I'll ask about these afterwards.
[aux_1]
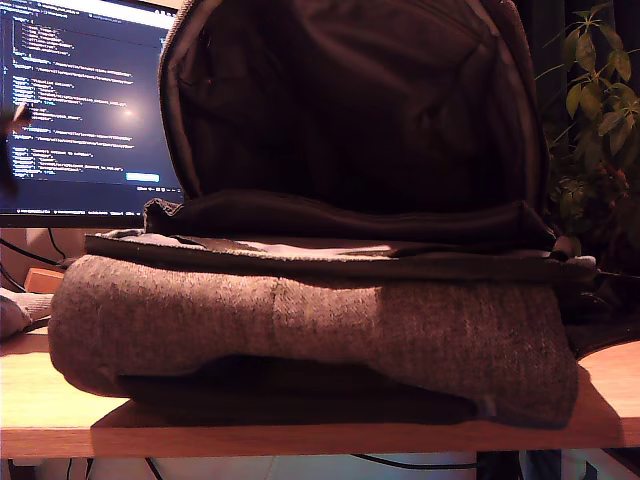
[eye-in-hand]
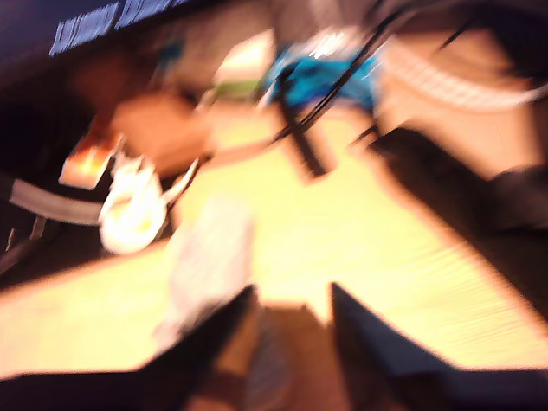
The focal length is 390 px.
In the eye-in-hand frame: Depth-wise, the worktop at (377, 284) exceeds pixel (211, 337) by 20 centimeters.
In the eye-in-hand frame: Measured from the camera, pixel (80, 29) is 24 centimeters away.
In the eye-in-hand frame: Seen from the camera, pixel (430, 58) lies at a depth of 44 centimeters.
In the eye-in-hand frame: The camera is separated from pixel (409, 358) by 8 centimeters.
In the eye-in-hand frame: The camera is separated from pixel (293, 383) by 26 centimeters.
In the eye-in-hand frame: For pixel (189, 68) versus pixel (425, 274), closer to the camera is pixel (425, 274).
